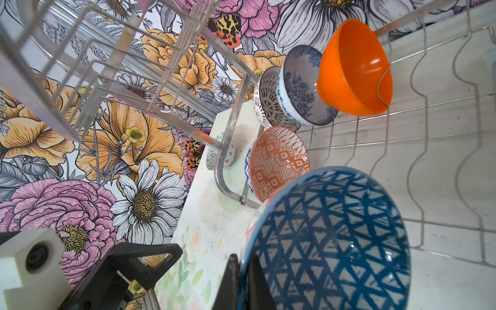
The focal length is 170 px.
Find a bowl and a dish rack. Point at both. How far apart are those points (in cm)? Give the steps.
Bowl: pixel (354, 62), depth ≈ 22.6 cm
Dish rack: pixel (341, 139), depth ≈ 30.6 cm
Difference across the image ≈ 8.8 cm
Depth difference = 30.6 − 22.6 = 8.0 cm
Distance = √(difference across the image² + depth difference²) = √(8.8² + 8.0²) = 11.9 cm
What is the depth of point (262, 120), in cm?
29.6
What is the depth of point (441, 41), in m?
0.25
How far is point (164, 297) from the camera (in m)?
0.57
